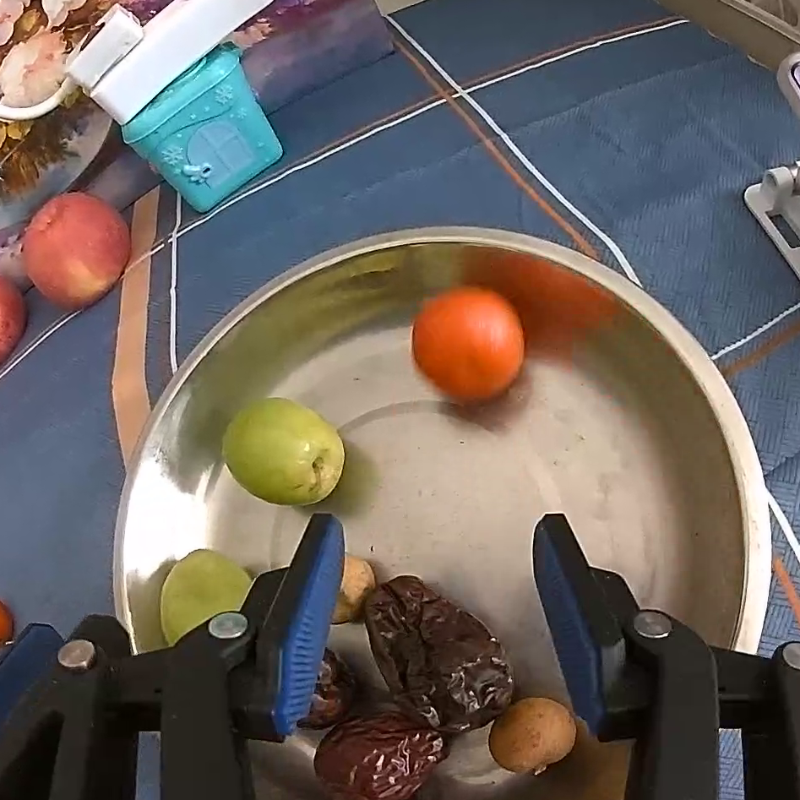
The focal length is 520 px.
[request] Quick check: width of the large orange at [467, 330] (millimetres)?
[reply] 39 mm
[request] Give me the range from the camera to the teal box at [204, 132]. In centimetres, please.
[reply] 25.5 cm
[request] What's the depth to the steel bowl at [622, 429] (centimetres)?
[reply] 17.4 cm
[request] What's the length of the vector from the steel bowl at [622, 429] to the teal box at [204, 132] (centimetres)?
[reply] 27.3 cm
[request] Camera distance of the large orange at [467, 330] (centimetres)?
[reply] 17.0 cm
